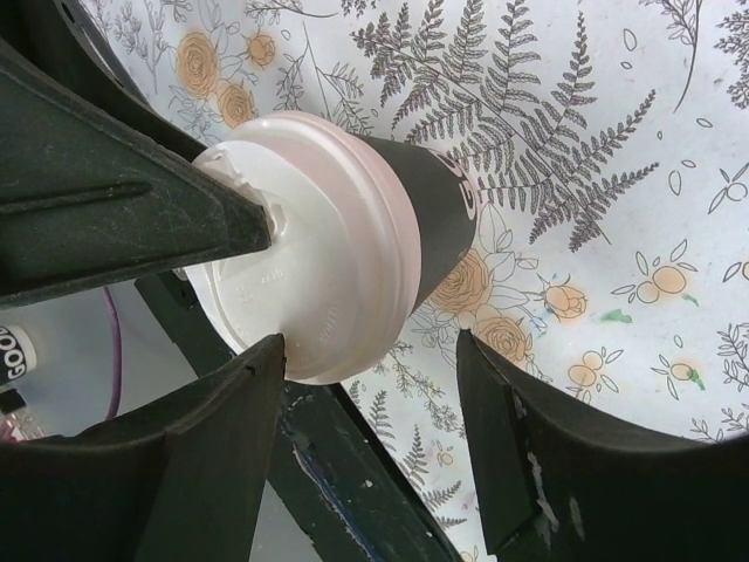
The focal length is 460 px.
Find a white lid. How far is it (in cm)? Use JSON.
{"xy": [323, 287], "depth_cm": 13.8}
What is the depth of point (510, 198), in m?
0.22
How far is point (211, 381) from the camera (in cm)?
10.2
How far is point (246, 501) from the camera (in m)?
0.10
